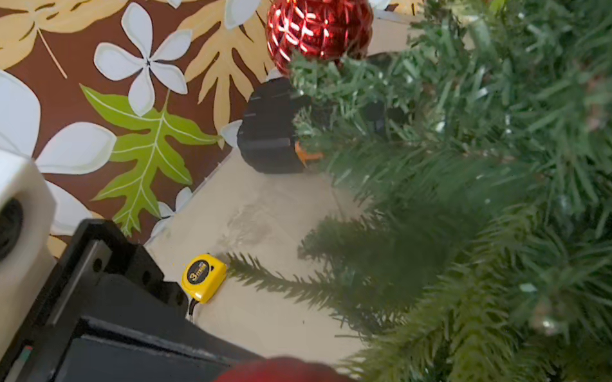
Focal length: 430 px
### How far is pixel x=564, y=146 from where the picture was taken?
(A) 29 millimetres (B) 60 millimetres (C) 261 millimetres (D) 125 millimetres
(D) 125 millimetres

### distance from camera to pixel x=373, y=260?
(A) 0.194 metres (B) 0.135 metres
(A) 0.194 metres

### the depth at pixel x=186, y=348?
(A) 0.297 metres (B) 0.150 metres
(B) 0.150 metres

